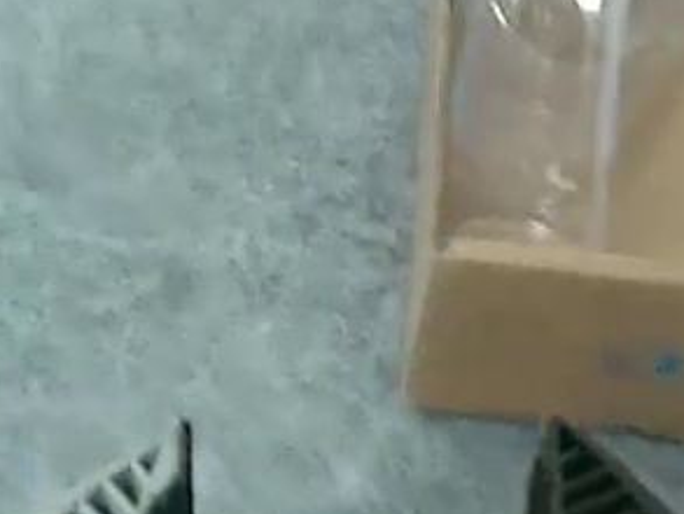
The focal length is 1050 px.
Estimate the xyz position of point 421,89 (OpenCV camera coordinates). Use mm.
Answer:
(23, -47, 301)

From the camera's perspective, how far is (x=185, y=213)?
0.270 meters

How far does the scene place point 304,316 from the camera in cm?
24.9

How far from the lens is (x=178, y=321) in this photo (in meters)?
0.247

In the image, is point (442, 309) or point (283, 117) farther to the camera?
point (283, 117)

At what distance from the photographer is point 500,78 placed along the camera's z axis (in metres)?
0.191

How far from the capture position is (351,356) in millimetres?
241

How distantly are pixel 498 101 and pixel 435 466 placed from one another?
0.256ft

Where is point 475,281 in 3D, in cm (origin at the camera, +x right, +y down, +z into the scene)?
(2.4, 0.4, 19.1)

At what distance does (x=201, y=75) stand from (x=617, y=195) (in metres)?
0.121

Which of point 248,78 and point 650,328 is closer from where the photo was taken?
point 650,328

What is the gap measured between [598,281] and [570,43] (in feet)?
0.136

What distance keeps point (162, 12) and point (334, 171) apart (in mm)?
86

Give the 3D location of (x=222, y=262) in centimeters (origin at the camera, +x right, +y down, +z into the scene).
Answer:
(-2.9, 0.1, 25.9)

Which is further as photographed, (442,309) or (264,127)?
(264,127)

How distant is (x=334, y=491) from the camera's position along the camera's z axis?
21.9 cm

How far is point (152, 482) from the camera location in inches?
4.47

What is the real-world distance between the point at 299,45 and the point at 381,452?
13.9 centimetres

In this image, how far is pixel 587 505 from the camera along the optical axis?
10.1 centimetres

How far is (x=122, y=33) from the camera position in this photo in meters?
0.317

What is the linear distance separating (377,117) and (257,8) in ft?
0.199
